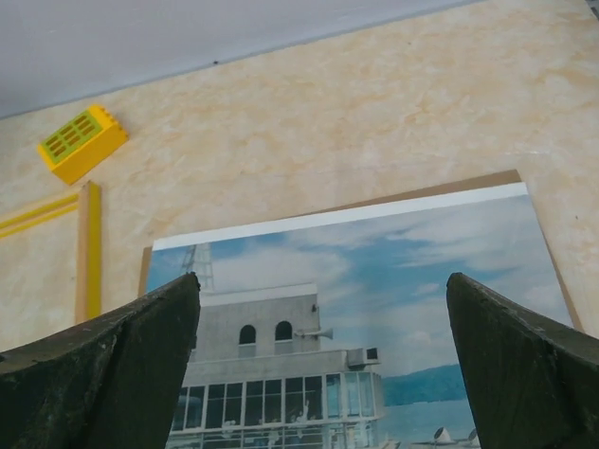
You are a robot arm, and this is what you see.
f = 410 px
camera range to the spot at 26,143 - 0.63 m
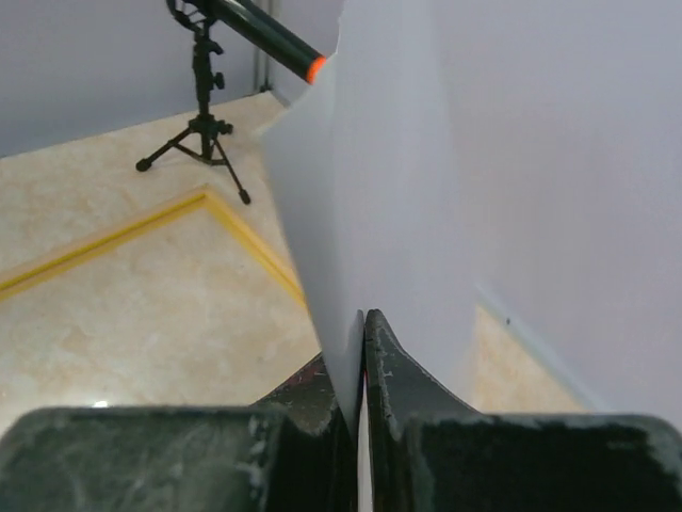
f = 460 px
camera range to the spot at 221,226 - 0.67 m
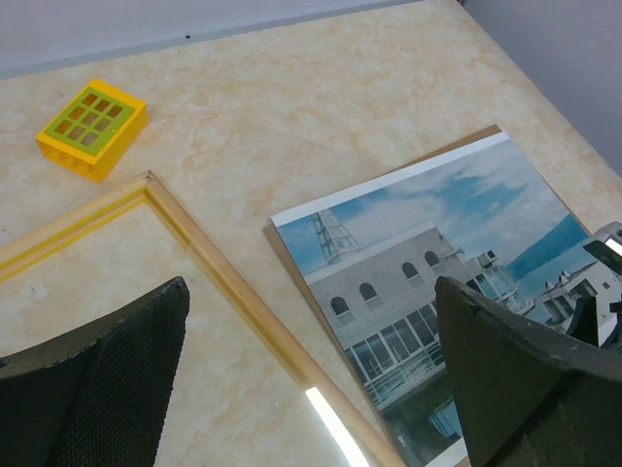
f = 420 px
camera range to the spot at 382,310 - 0.44 m
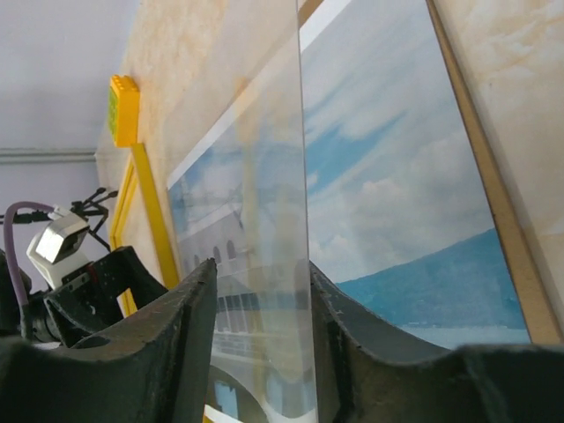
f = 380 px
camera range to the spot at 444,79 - 0.17 m
